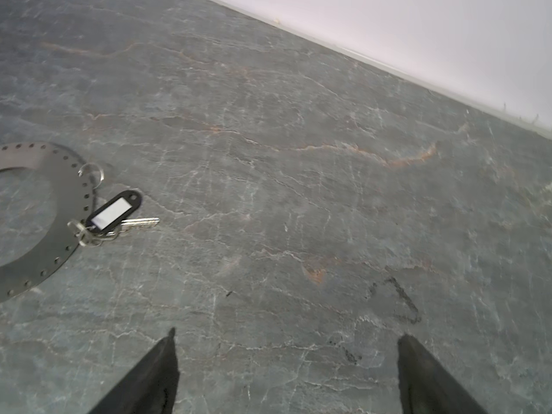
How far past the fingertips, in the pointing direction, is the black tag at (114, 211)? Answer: Still 16.1 centimeters.
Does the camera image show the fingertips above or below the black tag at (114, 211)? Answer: In the camera image, the fingertips are below the black tag at (114, 211).
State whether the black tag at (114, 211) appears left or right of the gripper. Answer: Left!
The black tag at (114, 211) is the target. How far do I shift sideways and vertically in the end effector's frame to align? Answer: Move the gripper 15.5 centimeters left and 4.4 centimeters down.
